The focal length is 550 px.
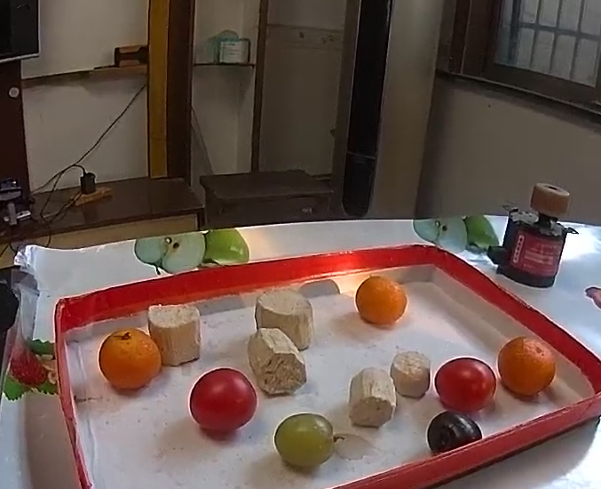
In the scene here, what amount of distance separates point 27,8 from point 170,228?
3.302ft

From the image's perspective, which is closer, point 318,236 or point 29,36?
point 318,236

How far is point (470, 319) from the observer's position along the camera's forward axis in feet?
1.272

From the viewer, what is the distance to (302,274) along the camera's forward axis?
401 mm

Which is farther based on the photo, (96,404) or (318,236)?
(318,236)

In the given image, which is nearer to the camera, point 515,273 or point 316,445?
point 316,445

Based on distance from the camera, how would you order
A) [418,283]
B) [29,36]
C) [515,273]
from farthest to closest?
[29,36] → [515,273] → [418,283]

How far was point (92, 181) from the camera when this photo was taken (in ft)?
6.334

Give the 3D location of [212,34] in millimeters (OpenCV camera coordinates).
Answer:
(-345, -866, 2084)

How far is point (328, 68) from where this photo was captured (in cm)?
229.2

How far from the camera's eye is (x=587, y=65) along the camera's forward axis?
5.821ft

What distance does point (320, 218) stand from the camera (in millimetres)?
1716

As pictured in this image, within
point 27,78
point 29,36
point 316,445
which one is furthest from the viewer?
point 27,78

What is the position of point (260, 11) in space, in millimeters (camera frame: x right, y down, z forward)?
(-151, -908, 1967)

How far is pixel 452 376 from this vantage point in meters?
0.286

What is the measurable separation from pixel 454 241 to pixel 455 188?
175.7cm

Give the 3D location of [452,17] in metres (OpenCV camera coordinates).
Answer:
(0.600, -0.973, 2.079)

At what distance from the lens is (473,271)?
0.404m

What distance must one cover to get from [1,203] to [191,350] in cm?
172.3

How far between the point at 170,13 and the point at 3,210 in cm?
93.7

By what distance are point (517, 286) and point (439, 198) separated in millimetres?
1884

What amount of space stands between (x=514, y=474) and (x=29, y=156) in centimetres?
217.9

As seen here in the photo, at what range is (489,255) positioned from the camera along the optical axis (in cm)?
49.1
